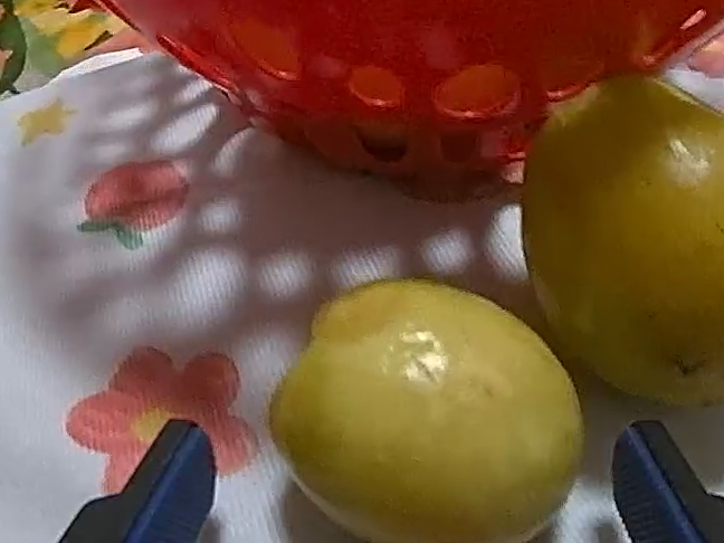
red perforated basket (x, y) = (425,44)
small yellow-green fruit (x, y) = (425,418)
